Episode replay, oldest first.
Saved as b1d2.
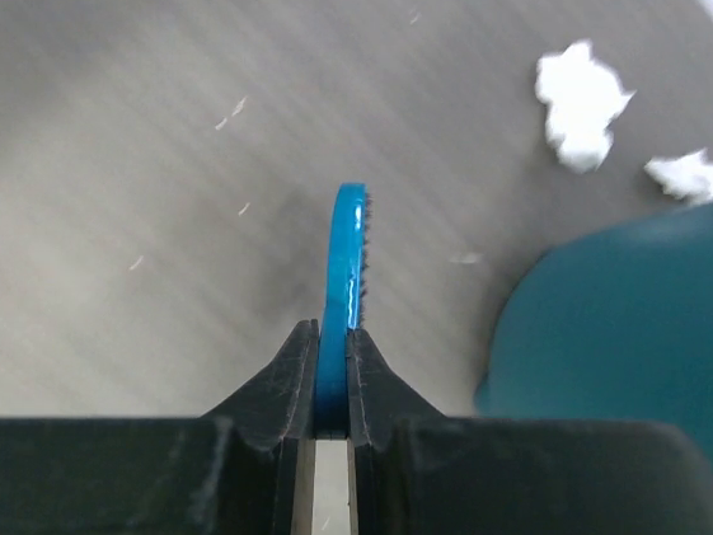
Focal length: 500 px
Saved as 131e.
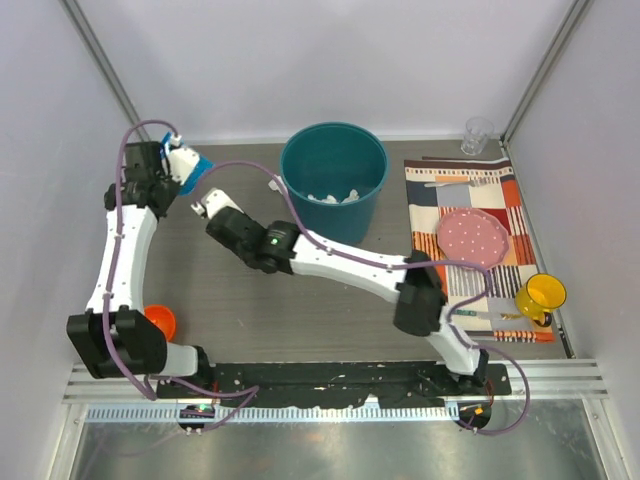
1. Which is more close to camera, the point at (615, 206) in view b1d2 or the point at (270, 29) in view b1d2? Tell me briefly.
That's the point at (270, 29) in view b1d2.
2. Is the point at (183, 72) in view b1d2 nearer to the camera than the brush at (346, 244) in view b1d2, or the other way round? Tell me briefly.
That would be the brush at (346, 244) in view b1d2.
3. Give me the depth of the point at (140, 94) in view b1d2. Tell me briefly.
Depth: 30.2 cm.
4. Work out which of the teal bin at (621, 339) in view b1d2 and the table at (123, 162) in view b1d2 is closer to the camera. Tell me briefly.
The teal bin.
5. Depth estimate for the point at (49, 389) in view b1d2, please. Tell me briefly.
Around 27.8 cm.
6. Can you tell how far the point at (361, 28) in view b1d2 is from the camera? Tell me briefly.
That's 34.6 cm.
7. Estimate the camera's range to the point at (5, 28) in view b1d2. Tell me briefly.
Approximately 28.2 cm.
